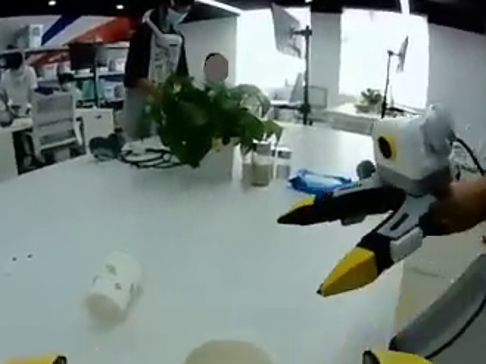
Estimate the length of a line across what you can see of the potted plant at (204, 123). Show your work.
Physical size ≈ 28.6 cm
Edge pixels: (171, 151), (248, 88)
Apparent size = √((248 - 171)² + (151 - 88)²) = 99 px
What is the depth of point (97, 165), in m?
1.067
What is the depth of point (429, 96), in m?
4.107
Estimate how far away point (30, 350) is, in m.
0.324
